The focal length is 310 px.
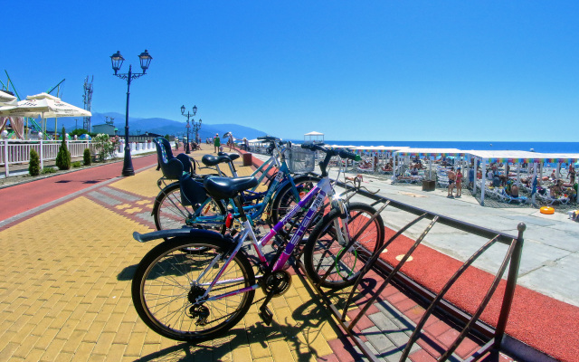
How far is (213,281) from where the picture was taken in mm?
2219

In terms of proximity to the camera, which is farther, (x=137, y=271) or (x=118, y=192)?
(x=118, y=192)

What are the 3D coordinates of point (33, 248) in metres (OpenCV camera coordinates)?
(-3.47, 0.91, 4.19)

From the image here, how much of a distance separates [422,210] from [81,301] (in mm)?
3033

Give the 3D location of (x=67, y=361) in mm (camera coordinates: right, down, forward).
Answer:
(-1453, 1181, 2027)

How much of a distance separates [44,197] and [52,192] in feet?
2.87

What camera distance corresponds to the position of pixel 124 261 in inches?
146

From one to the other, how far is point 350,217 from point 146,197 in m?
6.35

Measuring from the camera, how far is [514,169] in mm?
26312

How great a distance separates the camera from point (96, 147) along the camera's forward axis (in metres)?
17.9

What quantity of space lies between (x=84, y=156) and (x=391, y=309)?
1723cm

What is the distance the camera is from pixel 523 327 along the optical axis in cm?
200

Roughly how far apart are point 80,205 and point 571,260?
9759mm

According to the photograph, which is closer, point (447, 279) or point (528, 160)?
point (447, 279)

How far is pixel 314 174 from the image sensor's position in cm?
414

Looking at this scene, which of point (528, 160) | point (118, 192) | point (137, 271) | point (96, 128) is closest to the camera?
point (137, 271)

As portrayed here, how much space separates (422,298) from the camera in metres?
2.67

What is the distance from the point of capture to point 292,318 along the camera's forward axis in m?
2.52

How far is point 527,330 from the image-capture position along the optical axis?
196cm

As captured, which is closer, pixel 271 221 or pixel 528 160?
pixel 271 221

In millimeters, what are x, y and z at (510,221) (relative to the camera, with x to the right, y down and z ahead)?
(6964, 1268, 9758)

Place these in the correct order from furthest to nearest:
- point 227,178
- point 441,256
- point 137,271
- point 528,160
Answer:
point 528,160
point 441,256
point 227,178
point 137,271

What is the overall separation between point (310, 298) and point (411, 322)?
863mm
